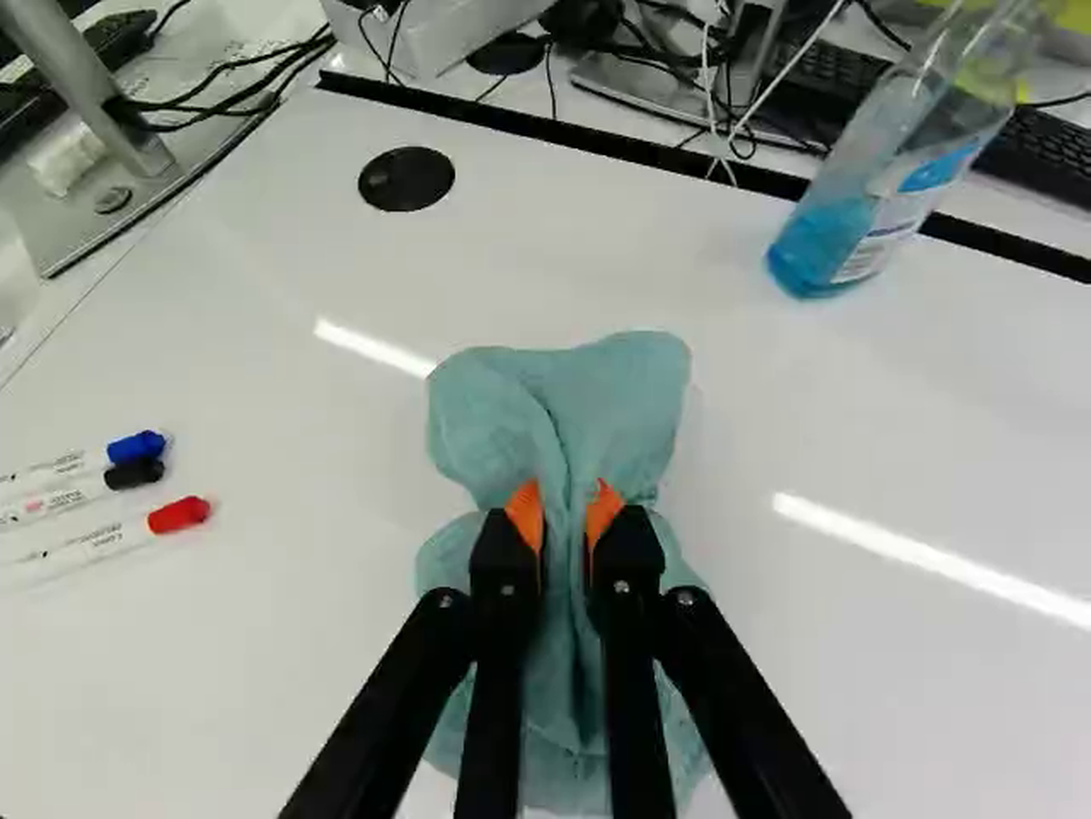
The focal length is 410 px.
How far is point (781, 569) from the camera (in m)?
0.244
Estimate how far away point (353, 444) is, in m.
0.276
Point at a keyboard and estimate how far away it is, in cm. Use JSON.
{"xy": [831, 75], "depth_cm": 38.4}
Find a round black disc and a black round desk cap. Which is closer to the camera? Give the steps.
Round black disc: at (411, 178), depth ≈ 37.9 cm
Black round desk cap: at (513, 52), depth ≈ 45.2 cm
Compare the depths: 37.9 < 45.2
Answer: round black disc
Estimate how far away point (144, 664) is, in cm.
22.1
